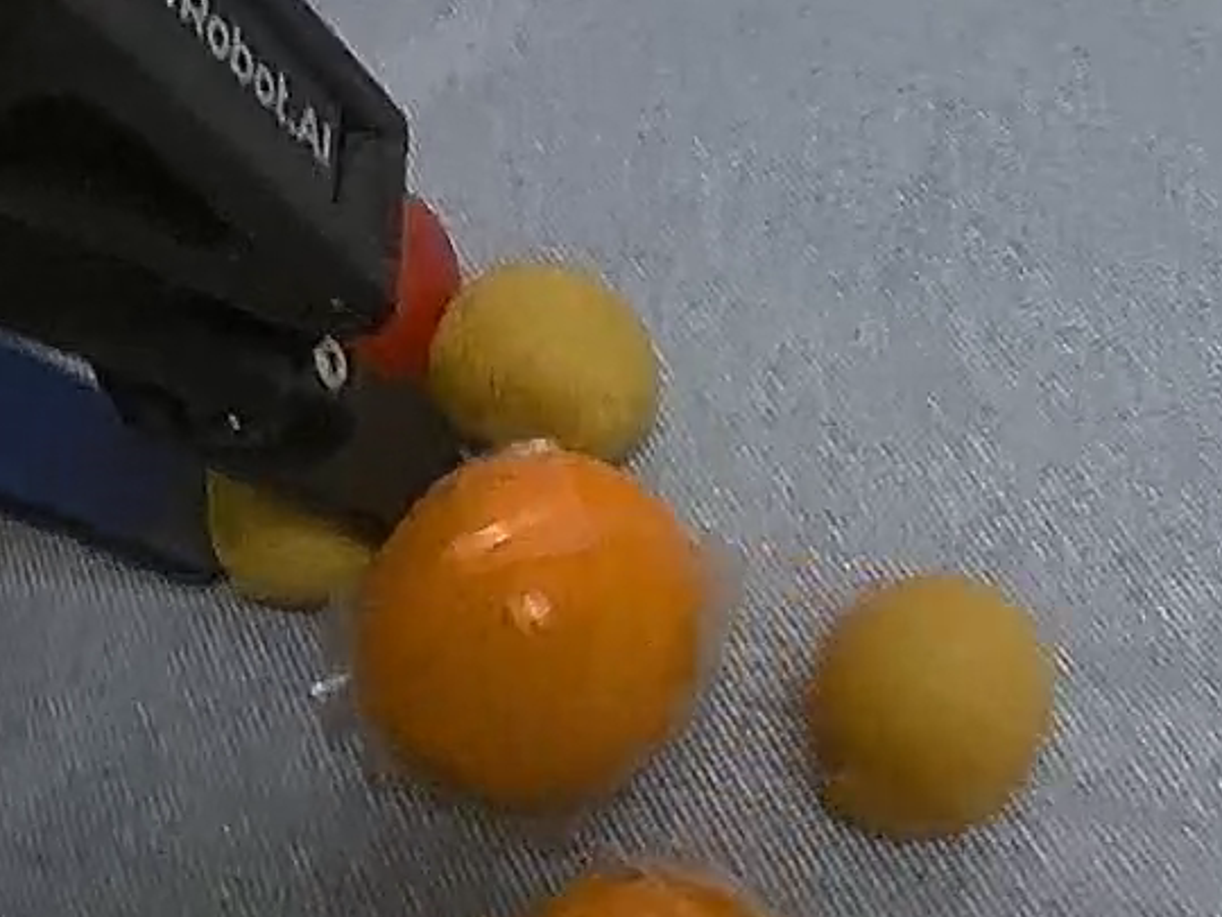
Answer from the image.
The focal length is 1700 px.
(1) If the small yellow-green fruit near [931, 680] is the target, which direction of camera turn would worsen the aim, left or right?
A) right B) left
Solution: B
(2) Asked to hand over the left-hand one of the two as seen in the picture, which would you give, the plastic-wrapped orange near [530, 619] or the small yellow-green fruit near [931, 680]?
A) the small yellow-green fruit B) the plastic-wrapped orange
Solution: B
